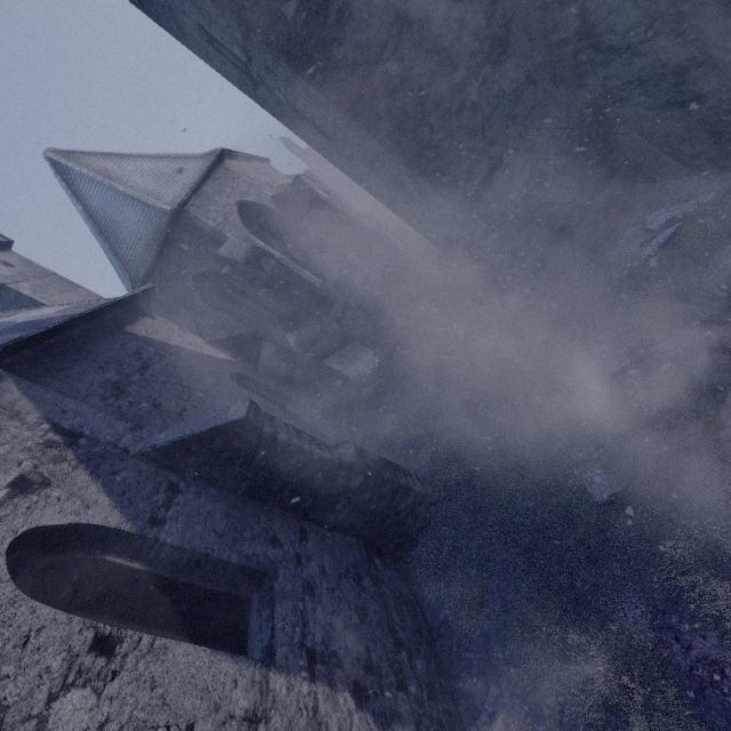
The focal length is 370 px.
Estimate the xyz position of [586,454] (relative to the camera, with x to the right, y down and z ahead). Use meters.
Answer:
(2.79, 1.12, 4.61)

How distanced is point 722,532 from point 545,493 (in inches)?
72.8

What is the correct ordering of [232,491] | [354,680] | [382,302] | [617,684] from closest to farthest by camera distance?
[617,684]
[354,680]
[232,491]
[382,302]

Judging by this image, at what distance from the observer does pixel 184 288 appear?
11.3 m

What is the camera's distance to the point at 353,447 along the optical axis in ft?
20.3

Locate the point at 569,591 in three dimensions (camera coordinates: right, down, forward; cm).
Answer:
(230, 254, 412)

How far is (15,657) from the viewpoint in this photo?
278 cm

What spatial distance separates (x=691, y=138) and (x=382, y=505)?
720 cm

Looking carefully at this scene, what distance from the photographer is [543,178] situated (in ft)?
19.9

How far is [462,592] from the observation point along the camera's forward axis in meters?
5.20

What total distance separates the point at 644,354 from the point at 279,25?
253 inches

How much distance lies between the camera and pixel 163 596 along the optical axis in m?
4.12

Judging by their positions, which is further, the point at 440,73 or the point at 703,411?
the point at 440,73

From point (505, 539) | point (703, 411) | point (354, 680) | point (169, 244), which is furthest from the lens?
point (169, 244)

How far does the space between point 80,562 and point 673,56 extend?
8891mm

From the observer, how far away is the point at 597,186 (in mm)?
6277

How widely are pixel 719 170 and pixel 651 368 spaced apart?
11.8ft

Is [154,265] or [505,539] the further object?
[154,265]

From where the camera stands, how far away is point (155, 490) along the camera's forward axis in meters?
4.86

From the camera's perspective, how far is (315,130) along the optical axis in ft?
22.8

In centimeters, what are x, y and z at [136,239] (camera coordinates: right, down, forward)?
(-685, -378, 1094)

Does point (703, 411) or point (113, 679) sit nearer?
point (113, 679)

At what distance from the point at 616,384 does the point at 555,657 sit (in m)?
3.33
